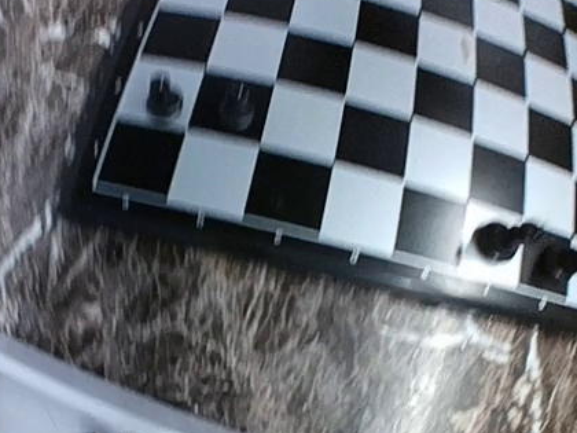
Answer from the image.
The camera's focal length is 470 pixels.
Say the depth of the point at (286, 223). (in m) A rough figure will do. The camera is 0.19 meters from the point at (286, 223).
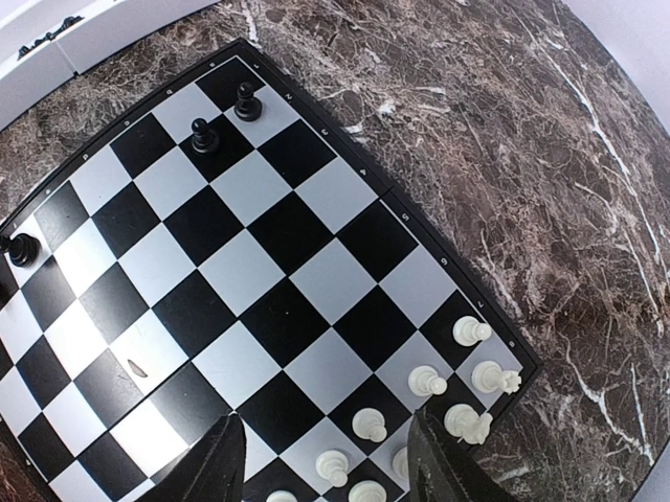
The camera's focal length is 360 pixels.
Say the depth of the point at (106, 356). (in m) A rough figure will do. The camera is 0.15 meters from the point at (106, 356).
